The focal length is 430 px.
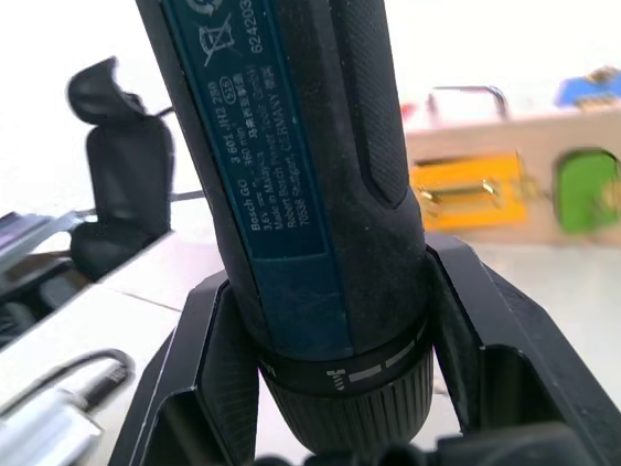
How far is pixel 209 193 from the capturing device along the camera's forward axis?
0.215ft

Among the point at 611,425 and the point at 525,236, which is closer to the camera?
the point at 611,425

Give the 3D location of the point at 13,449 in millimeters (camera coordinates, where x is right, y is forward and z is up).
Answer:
(-95, 135, -69)

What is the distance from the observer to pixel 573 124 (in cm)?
36.8

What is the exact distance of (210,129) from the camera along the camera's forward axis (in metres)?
0.060

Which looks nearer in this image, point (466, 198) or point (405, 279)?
point (405, 279)

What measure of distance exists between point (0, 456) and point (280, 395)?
0.112m

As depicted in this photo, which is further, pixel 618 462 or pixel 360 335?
pixel 360 335

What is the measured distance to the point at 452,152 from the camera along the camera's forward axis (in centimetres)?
43.6

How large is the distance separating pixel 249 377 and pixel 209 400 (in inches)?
0.71

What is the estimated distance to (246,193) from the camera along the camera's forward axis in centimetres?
6.3

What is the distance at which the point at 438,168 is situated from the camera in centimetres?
44.3

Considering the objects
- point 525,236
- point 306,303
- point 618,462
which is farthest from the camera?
point 525,236

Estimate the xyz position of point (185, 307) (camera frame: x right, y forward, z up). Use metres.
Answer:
(-0.022, 0.077, -0.013)

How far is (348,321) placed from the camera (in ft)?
0.226

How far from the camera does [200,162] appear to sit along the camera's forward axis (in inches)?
2.51

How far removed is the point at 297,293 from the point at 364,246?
0.013m

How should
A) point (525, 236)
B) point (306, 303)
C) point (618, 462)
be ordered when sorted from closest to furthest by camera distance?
1. point (618, 462)
2. point (306, 303)
3. point (525, 236)

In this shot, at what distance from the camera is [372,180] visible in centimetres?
6.2

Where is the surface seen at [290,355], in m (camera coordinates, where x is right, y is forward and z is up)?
(-0.003, 0.074, -0.021)

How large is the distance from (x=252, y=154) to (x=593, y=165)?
0.400 metres

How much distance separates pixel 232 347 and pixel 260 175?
0.031 meters
